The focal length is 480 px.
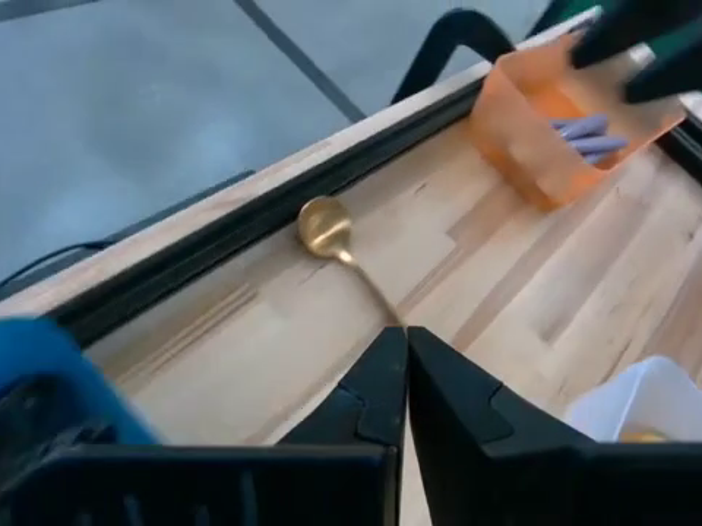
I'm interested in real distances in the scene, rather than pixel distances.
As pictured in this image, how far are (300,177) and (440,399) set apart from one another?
0.266m

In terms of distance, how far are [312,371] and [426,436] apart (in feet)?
0.648

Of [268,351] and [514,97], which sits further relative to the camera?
[514,97]

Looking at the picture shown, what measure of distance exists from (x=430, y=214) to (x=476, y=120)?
109 millimetres

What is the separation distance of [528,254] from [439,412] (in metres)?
0.330

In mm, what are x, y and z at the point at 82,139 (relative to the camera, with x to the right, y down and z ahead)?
(-725, -334, 1296)

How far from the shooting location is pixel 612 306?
37.8 cm

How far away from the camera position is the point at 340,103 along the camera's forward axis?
5.514 ft

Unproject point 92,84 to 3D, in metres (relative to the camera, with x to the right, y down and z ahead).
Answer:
(-0.751, -0.522, 1.394)

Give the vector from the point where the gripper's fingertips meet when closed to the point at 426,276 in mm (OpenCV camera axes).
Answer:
(40, -10, 225)

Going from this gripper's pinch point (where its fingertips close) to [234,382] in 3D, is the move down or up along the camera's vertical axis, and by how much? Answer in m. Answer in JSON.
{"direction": "down", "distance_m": 0.045}

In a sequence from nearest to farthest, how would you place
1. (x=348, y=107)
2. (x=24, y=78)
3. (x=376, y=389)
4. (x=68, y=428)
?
(x=376, y=389) → (x=68, y=428) → (x=24, y=78) → (x=348, y=107)

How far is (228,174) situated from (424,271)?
3.790 ft

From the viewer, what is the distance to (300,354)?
0.911 ft

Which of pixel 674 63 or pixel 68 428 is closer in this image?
pixel 674 63

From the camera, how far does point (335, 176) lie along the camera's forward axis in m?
0.336

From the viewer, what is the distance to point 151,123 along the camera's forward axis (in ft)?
4.570

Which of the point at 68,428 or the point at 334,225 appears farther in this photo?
the point at 334,225

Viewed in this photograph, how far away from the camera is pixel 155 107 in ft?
4.669

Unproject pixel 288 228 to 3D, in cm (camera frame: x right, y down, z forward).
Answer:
(-4.1, -2.3, 31.6)

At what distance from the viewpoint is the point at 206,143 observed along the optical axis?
1.415m

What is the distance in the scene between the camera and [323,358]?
28.1cm

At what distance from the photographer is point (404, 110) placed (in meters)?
0.403

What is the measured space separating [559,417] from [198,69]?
1.574m

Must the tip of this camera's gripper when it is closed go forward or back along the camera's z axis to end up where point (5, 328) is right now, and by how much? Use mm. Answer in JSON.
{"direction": "forward", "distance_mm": 71}

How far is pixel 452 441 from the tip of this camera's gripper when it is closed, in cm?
4.1

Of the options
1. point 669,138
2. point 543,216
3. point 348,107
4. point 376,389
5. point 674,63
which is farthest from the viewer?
point 348,107
